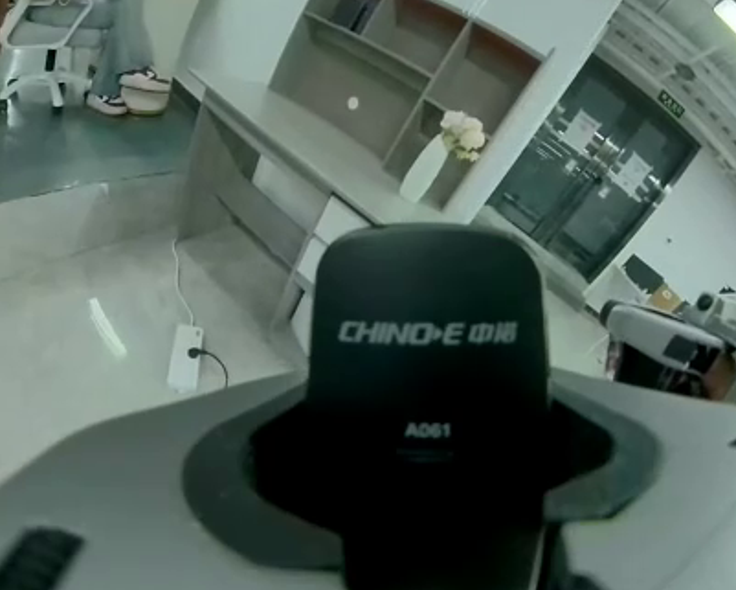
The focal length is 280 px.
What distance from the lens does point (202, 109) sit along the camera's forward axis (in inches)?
30.76

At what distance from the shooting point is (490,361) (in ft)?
0.24

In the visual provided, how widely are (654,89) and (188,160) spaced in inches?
156.55

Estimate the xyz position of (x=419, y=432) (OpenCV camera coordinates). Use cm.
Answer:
(1.3, 4.0, 7.8)

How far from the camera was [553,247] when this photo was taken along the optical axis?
317.1 centimetres

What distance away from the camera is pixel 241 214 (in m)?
1.14

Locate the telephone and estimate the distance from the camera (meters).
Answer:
(424, 388), 0.078 meters

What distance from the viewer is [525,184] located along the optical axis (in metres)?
2.95

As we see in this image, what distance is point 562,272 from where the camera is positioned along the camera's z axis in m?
3.13

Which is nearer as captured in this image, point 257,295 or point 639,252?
point 257,295

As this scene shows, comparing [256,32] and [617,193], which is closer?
[256,32]

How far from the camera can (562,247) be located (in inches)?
122.32

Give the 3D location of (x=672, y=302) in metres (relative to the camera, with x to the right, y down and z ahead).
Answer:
(2.618, 0.234, 1.572)

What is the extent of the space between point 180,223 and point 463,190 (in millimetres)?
1161

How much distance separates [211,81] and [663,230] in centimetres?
452.1

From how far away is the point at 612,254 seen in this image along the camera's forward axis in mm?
2752

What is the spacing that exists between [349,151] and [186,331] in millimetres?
830

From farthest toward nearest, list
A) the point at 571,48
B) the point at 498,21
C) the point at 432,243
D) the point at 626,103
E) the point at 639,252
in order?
the point at 639,252 → the point at 626,103 → the point at 498,21 → the point at 571,48 → the point at 432,243
